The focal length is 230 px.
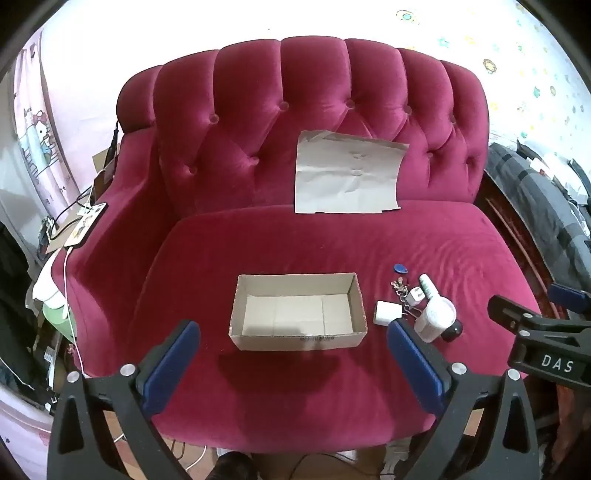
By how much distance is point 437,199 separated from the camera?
649mm

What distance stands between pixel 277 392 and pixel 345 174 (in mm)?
555

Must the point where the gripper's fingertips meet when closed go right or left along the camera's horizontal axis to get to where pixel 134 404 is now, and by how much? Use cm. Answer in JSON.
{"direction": "left", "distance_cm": 5.2}

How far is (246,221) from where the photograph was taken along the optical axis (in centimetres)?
61.1

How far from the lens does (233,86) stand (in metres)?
0.47

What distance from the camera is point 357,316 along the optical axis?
374 mm

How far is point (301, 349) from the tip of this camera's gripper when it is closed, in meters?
0.27

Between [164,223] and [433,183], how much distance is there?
857mm

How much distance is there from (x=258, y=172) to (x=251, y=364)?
1.603 feet

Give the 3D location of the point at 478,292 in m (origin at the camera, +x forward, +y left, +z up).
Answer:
(0.415, -0.458, -0.093)

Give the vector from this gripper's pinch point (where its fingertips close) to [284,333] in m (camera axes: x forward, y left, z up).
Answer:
(0.266, 0.012, -0.108)

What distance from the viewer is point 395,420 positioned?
0.910 feet

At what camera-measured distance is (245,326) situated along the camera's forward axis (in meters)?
0.41

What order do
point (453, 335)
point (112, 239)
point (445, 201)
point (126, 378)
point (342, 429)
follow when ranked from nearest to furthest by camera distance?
point (126, 378), point (342, 429), point (453, 335), point (112, 239), point (445, 201)

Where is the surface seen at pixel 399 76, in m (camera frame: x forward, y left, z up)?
(0.447, -0.308, 0.511)

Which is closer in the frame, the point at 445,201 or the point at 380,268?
the point at 380,268

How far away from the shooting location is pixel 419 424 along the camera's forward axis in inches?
10.44

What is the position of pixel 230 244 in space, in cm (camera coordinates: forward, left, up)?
(55.5, 15.4, 2.5)

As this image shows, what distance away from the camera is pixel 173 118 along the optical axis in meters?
0.50

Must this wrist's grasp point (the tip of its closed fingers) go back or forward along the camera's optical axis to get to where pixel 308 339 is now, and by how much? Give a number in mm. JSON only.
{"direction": "forward", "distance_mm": 200}

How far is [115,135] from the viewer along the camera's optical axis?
0.46 metres

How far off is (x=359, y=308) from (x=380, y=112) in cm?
52.4

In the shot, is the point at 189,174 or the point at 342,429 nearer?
the point at 342,429

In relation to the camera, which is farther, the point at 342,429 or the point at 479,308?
the point at 479,308

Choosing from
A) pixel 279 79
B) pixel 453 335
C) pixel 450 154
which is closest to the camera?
pixel 453 335

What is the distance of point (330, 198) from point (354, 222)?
95 mm

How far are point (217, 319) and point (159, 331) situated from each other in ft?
0.45
